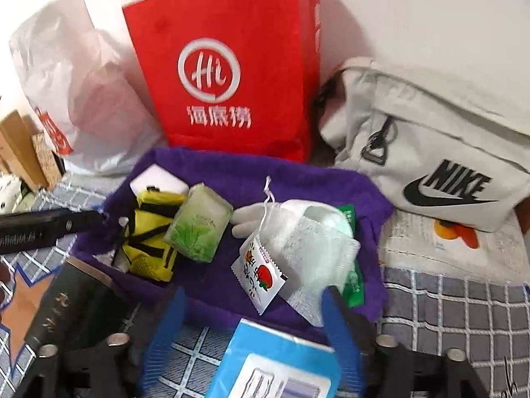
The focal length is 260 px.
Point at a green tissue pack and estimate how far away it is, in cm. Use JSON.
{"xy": [200, 223], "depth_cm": 26.7}
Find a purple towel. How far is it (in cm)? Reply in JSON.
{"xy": [289, 185], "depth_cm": 33.4}
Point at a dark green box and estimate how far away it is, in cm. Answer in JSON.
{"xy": [77, 315], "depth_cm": 19.1}
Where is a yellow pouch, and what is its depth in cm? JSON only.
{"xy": [152, 231], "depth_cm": 28.1}
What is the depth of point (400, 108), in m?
0.227
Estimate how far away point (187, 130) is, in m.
0.356
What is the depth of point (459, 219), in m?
0.262
